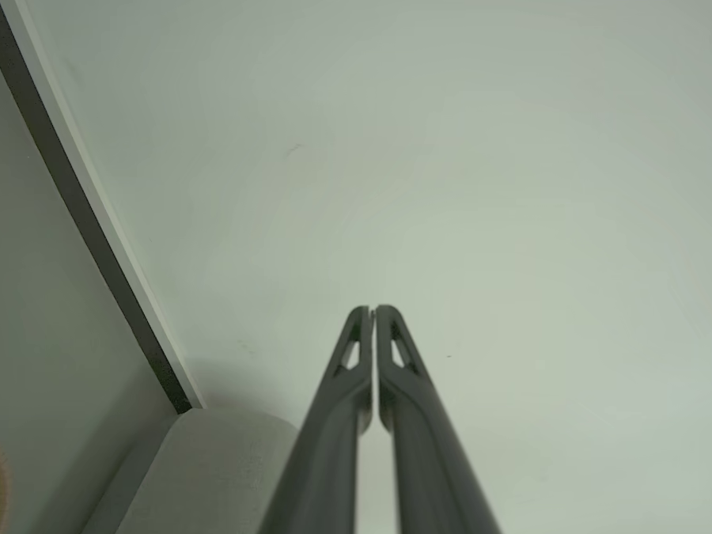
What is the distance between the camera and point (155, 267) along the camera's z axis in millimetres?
668

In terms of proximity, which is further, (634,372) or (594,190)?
(634,372)

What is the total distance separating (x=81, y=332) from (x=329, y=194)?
0.46 meters

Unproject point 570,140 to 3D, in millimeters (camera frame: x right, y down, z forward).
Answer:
(293, -173, 524)

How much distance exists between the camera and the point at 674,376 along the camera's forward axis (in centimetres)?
72.6

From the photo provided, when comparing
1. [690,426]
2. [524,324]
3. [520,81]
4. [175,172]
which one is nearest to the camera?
[520,81]

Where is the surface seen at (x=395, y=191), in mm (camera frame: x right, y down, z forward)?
(58, -112, 573)

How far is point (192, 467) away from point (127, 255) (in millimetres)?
363

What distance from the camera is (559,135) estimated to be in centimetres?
52.1

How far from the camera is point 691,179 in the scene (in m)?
0.54

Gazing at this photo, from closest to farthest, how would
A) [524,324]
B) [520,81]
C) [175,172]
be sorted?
[520,81] < [175,172] < [524,324]

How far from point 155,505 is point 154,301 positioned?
0.34 metres

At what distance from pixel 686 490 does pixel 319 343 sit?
1.06 metres

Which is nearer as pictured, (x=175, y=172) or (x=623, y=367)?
(x=175, y=172)

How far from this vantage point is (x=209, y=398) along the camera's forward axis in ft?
2.75

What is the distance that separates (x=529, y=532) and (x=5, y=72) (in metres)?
1.54

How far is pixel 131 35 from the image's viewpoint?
0.49 m

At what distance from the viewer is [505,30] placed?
18.31 inches

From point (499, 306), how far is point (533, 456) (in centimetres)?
47.3

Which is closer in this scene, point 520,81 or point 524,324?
point 520,81

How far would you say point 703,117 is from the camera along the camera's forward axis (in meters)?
0.49

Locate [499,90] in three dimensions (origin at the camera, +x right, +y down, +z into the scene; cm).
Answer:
(18.5, -22.7, 49.9)

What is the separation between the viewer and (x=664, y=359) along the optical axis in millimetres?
706
